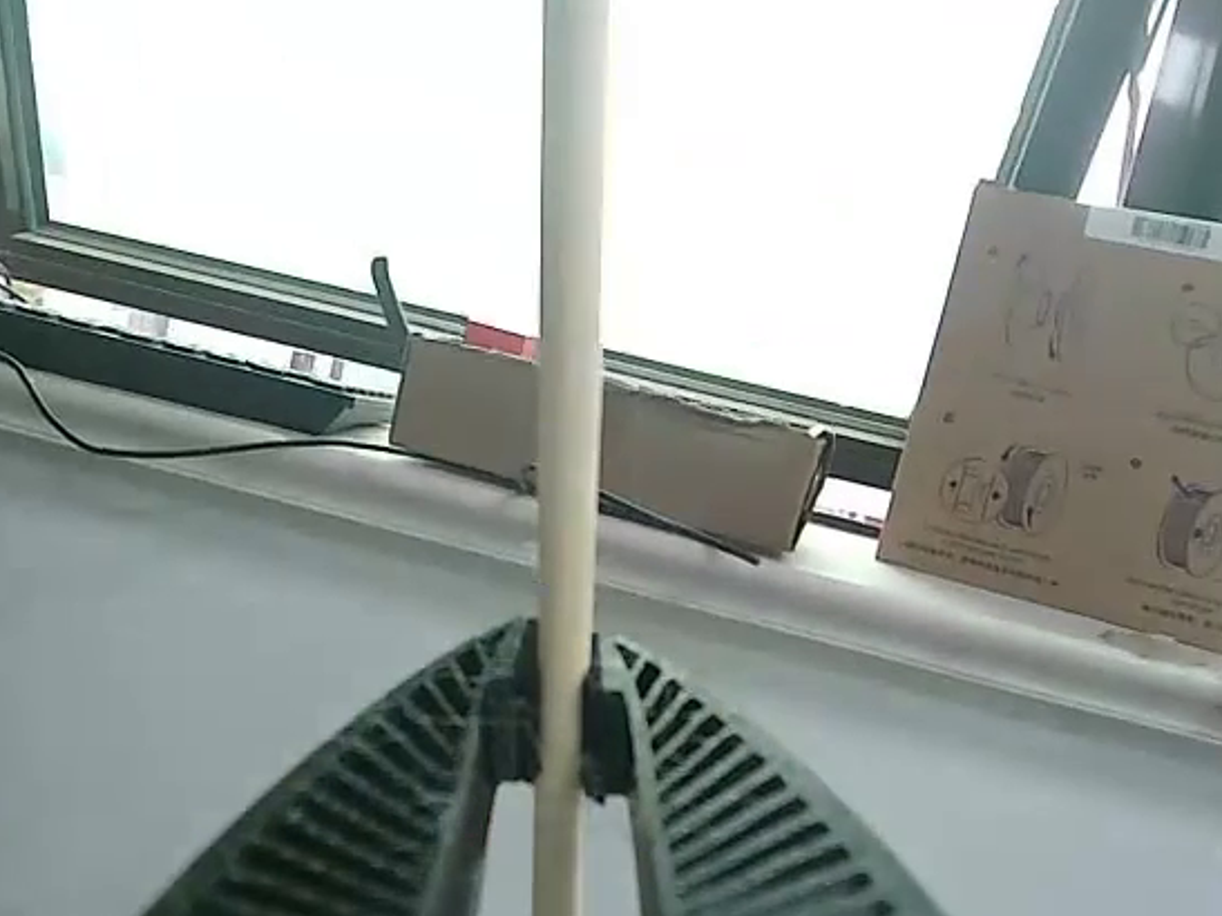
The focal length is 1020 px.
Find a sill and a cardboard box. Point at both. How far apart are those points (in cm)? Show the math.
Sill: pixel (834, 597), depth ≈ 40.1 cm
Cardboard box: pixel (1111, 454), depth ≈ 43.8 cm
Offset across the image ≈ 13.9 cm
Depth offset = 43.8 - 40.1 = 3.7 cm
Total distance = √(offset across the image² + depth offset²) = √(13.9² + 3.7²) = 14.4 cm
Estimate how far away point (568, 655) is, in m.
0.125
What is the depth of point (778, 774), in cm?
9.9
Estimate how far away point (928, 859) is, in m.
0.432
